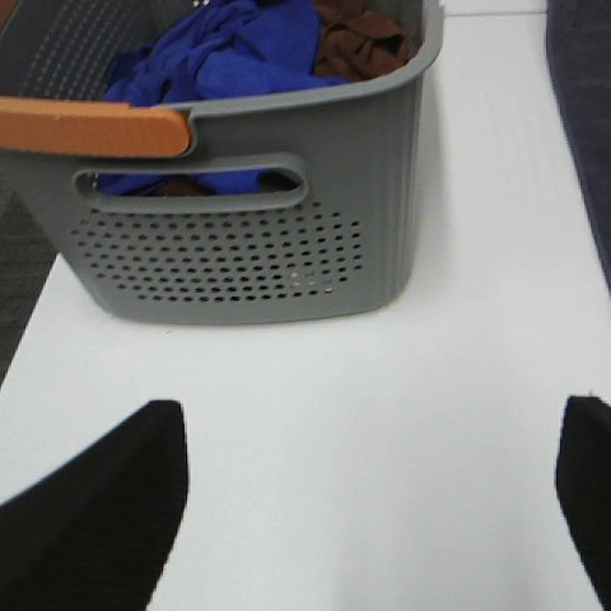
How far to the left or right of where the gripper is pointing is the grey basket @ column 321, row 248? Left 2.6cm
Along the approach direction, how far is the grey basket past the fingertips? 25.3cm
